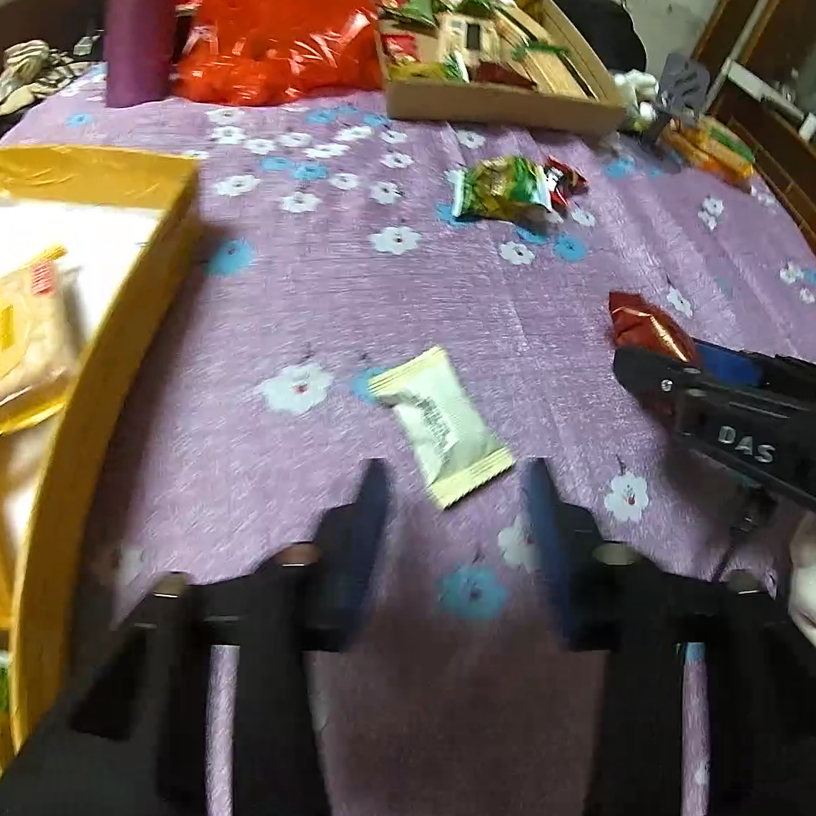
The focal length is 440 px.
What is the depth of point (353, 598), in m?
0.08
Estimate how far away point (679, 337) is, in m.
0.20
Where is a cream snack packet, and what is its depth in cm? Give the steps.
Location: (440, 423)
Edge pixels: (405, 362), (477, 488)
Size in the image = sqrt((477 - 405)^2 + (488 - 362)^2) = 145 px
Real size ≈ 5.5 cm
Depth = focal length * real size / size in the image = 440 * 5.5 / 145 = 16.7 cm
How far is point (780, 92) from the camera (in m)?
0.95
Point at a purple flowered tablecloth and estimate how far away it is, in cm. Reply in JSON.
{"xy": [349, 286], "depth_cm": 20.0}
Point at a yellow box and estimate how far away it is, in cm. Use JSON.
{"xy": [126, 289], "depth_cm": 12.0}
